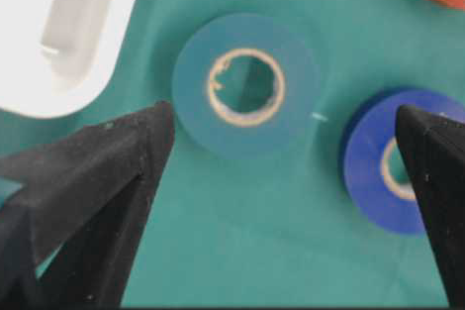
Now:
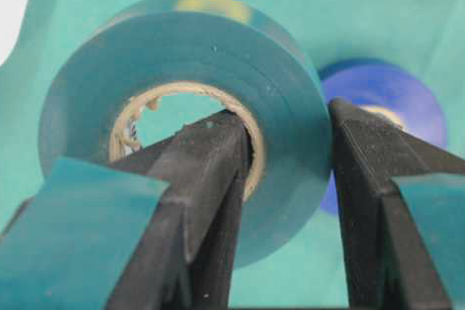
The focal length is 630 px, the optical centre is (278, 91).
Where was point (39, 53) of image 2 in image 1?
[125, 88]
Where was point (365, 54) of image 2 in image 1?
[408, 83]
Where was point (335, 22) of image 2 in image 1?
[381, 55]
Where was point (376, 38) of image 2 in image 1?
[417, 68]
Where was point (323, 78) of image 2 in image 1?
[373, 103]
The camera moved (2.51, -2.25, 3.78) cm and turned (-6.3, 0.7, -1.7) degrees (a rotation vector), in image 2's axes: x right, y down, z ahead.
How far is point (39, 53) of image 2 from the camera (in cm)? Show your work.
Same point in image 1: (125, 88)
Lens distortion: small
Without the rotation = (125, 88) rotated by (6.3, -0.7, 1.7) degrees = (117, 14)
Shift in x = 117 - 39 = 78 px
Pixels from centre = 117 - 278 = -161 px
Depth = (focal length × move right - pixels from centre × move ahead) / shift = (630 × 2.51 - (-161) × 3.78) / 78 = (1581.3 - (-608.58)) / 78 = 2189.88 / 78 = 28.1 cm
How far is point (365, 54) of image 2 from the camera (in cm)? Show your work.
Same point in image 1: (408, 83)
Lens distortion: small
Without the rotation = (408, 83) rotated by (6.3, -0.7, 1.7) degrees = (402, 17)
Shift in x = 402 - 365 = 37 px
Pixels from centre = 402 - 278 = 124 px
Depth = (focal length × move right - pixels from centre × move ahead) / shift = (630 × 2.51 - 124 × 3.78) / 37 = (1581.3 - 468.72) / 37 = 1112.58 / 37 = 30.1 cm
